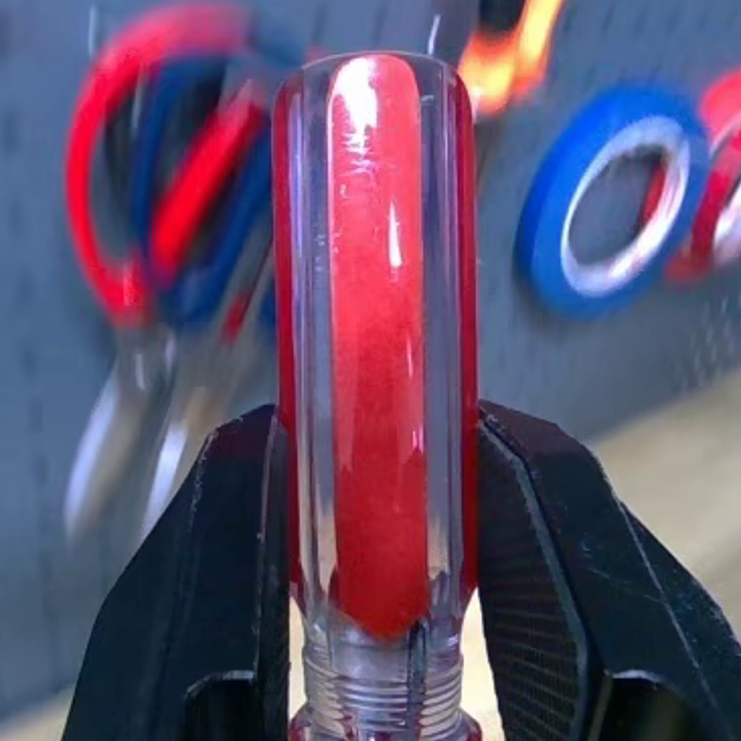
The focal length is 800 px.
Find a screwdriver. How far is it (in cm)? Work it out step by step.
Pixel: (375, 252)
Edges: (292, 448), (474, 444)
Apparent span = √((474 − 292)² + (448 − 444)²) = 182 px
True span ≈ 2.1 cm
Depth = focal length × true span ÷ apparent span = 800 × 2.1 ÷ 182 = 9.2 cm
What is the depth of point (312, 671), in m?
0.09
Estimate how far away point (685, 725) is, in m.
0.06
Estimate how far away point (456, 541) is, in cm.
9.1
